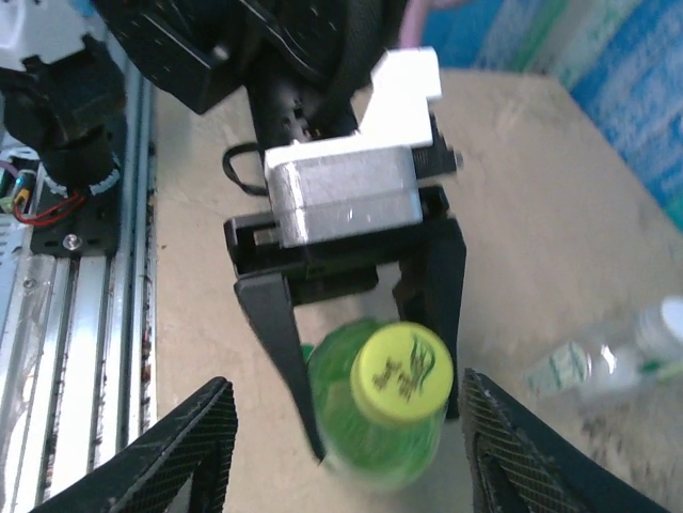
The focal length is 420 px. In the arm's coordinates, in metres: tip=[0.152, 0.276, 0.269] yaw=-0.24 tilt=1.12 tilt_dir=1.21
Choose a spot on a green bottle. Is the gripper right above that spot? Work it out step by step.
Green bottle: at (380, 376)
Spot straight below the gripper: (266, 501)
Gap right in the picture ≈ 0.016 m
Gap up in the picture ≈ 0.013 m
Picture right, in the arm's axes = (cos(yaw), sin(yaw)) = (cos(-0.24), sin(-0.24)) = (0.971, -0.238)
Picture up, in the arm's axes = (-sin(yaw), cos(yaw)) = (0.238, 0.971)
Move = gap right × picture right + gap up × picture up = 0.016 × (0.971, -0.238) + 0.013 × (0.238, 0.971) = (0.019, 0.009) m
New position = tip + move = (0.152, 0.276) + (0.019, 0.009) = (0.171, 0.285) m
Length of the move = √(0.019² + 0.009²) = 0.021 m
Lined up (within 0.02 m)? 0.021 ≥ 0.02, so no
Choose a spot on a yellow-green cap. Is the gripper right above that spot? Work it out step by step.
Yellow-green cap: at (401, 373)
Spot straight below the gripper: (266, 501)
Gap right in the picture ≈ 0.022 m
Gap up in the picture ≈ 0.015 m
Picture right, in the arm's axes = (cos(yaw), sin(yaw)) = (cos(-0.24), sin(-0.24)) = (0.971, -0.238)
Picture up, in the arm's axes = (-sin(yaw), cos(yaw)) = (0.238, 0.971)
Move = gap right × picture right + gap up × picture up = 0.022 × (0.971, -0.238) + 0.015 × (0.238, 0.971) = (0.025, 0.009) m
New position = tip + move = (0.152, 0.276) + (0.025, 0.009) = (0.177, 0.285) m
Length of the move = √(0.025² + 0.009²) = 0.027 m
Lined up (within 0.02 m)? 0.027 ≥ 0.02, so no
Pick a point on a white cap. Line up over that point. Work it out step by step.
White cap: at (672, 305)
Spot straight below the gripper: (266, 501)
Gap right in the picture ≈ 0.257 m
Gap up in the picture ≈ 0.108 m
Picture right, in the arm's axes = (cos(yaw), sin(yaw)) = (cos(-0.24), sin(-0.24)) = (0.971, -0.238)
Picture up, in the arm's axes = (-sin(yaw), cos(yaw)) = (0.238, 0.971)
Move = gap right × picture right + gap up × picture up = 0.257 × (0.971, -0.238) + 0.108 × (0.238, 0.971) = (0.275, 0.044) m
New position = tip + move = (0.152, 0.276) + (0.275, 0.044) = (0.427, 0.320) m
Length of the move = √(0.275² + 0.044²) = 0.278 m
Lined up already (within 0.02 m)? 0.278 ≥ 0.02, so no
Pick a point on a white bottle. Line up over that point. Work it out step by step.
White bottle: at (615, 358)
Spot straight below the gripper: (266, 501)
Gap right in the picture ≈ 0.245 m
Gap up in the picture ≈ 0.088 m
Picture right, in the arm's axes = (cos(yaw), sin(yaw)) = (cos(-0.24), sin(-0.24)) = (0.971, -0.238)
Picture up, in the arm's axes = (-sin(yaw), cos(yaw)) = (0.238, 0.971)
Move = gap right × picture right + gap up × picture up = 0.245 × (0.971, -0.238) + 0.088 × (0.238, 0.971) = (0.259, 0.027) m
New position = tip + move = (0.152, 0.276) + (0.259, 0.027) = (0.411, 0.303) m
Length of the move = √(0.259² + 0.027²) = 0.260 m
Lined up already (within 0.02 m)? 0.260 ≥ 0.02, so no
